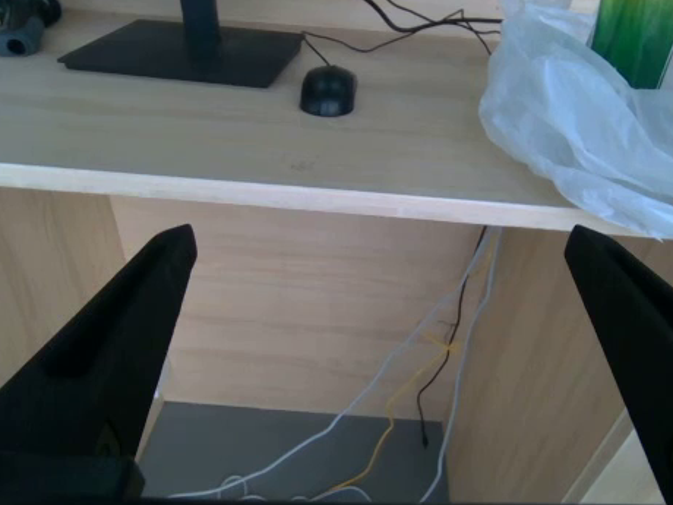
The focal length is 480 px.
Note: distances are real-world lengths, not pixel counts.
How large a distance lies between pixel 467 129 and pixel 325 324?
26.33 inches

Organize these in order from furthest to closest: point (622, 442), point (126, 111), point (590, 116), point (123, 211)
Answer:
point (123, 211) → point (622, 442) → point (126, 111) → point (590, 116)

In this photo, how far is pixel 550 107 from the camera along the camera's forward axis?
30.7cm

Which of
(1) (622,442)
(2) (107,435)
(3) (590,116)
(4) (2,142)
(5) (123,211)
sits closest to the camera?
(2) (107,435)

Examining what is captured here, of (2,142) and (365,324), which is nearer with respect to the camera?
(2,142)

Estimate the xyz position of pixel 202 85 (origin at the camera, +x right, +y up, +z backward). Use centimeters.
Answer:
(-13.2, 16.4, -47.3)

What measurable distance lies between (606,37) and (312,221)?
589 mm

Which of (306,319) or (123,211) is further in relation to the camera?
(306,319)

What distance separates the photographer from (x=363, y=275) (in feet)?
3.057

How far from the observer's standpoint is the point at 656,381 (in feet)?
0.291

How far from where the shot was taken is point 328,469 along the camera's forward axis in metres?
1.093

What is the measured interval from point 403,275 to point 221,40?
1.750ft

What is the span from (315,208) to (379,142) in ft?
0.310

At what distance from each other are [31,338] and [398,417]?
811mm

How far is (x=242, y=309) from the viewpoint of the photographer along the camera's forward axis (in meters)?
1.014

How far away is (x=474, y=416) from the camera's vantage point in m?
0.917

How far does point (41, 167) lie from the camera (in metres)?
0.342

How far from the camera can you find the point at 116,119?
405mm

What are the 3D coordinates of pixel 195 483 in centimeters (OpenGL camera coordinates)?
(-32.0, -52.4, -107.1)

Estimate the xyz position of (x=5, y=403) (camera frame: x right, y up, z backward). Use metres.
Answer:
(-0.050, -0.023, -0.073)

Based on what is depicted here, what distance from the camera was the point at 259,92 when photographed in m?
0.464

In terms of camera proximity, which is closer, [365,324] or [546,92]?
[546,92]

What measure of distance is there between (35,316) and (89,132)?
18.39 inches
